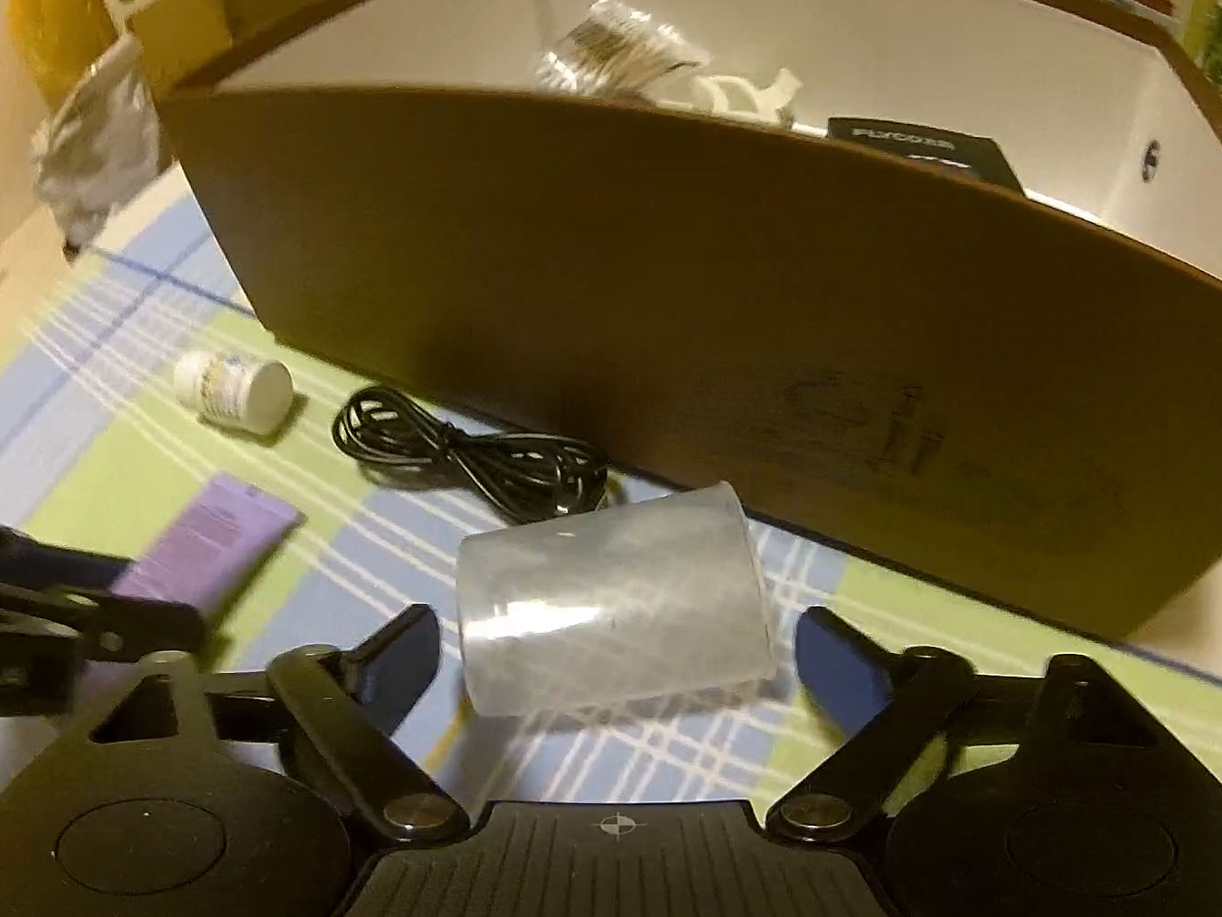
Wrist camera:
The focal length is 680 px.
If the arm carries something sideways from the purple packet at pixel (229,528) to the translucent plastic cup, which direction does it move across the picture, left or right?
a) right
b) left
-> a
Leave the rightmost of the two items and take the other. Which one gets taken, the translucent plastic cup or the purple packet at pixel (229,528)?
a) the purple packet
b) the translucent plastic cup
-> a
